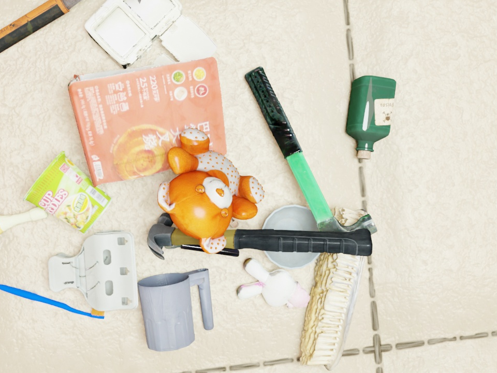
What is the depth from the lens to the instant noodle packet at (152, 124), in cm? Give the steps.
Edge pixels: (78, 131), (222, 111)
True size across the line of sight ≈ 22.3 cm
Apparent size = √((222 - 78)² + (131 - 111)²) = 145 px
Focal length ≈ 480 px
Depth = focal length · true size / apparent size = 480 · 22.3 / 145 = 73.8 cm
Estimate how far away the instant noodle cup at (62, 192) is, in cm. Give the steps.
Edge pixels: (41, 173), (95, 220)
True size across the line of sight ≈ 11.2 cm
Apparent size = √((95 - 41)² + (220 - 173)²) = 72 px
Depth = focal length · true size / apparent size = 480 · 11.2 / 72 = 74.7 cm
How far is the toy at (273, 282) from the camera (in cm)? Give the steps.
Edge pixels: (239, 286), (308, 303)
True size across the line of sight ≈ 11.8 cm
Apparent size = √((308 - 239)² + (303 - 286)²) = 71 px
Depth = focal length · true size / apparent size = 480 · 11.8 / 71 = 79.8 cm
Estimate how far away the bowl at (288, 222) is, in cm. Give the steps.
Edge pixels: (290, 204), (290, 269)
True size across the line of sight ≈ 10.8 cm
Apparent size = 269 - 204 = 65 px
Depth = focal length · true size / apparent size = 480 · 10.8 / 65 = 79.8 cm
